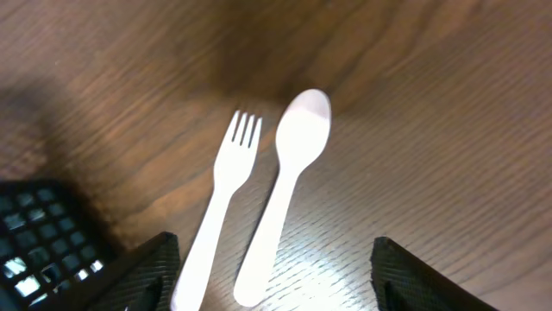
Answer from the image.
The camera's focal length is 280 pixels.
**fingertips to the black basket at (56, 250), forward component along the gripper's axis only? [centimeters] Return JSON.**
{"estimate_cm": 5.6}

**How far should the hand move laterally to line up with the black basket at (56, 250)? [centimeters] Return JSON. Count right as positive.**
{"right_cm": -13.2}

